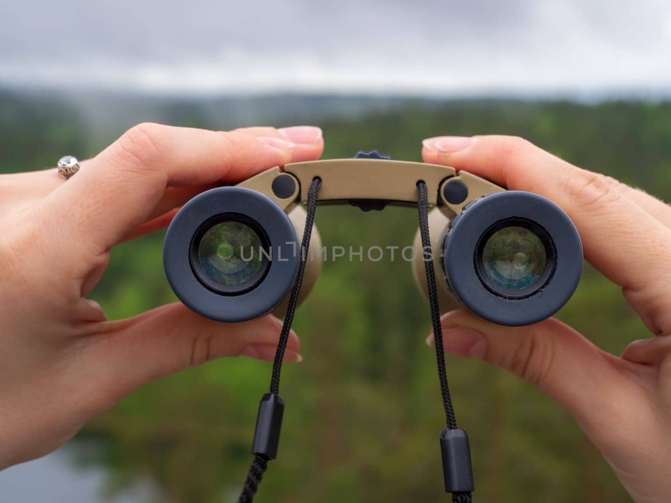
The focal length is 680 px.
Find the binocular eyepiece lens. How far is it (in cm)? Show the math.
Pixel: (512, 257)
Endpoints: (443, 248), (582, 267)
Size in pixels = sqrt((582 - 443)^2 + (267 - 248)^2) = 140 px
True size ≈ 3.5 cm
Depth = focal length * true size / size in pixels = 680 * 3.5 / 140 = 17.0 cm
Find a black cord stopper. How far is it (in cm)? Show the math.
Pixel: (268, 426)
Endpoints: (263, 457), (274, 393)
Size in pixels = sqrt((274 - 263)^2 + (457 - 393)^2) = 65 px
True size ≈ 1.6 cm
Depth = focal length * true size / size in pixels = 680 * 1.6 / 65 = 16.7 cm
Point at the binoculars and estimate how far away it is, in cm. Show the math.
Pixel: (465, 241)
Endpoints: (166, 234), (579, 245)
Size in pixels = sqrt((579 - 166)^2 + (245 - 234)^2) = 413 px
True size ≈ 10.5 cm
Depth = focal length * true size / size in pixels = 680 * 10.5 / 413 = 17.3 cm
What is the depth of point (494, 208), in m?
0.167
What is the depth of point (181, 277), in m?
0.169
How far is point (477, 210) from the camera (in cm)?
16.8
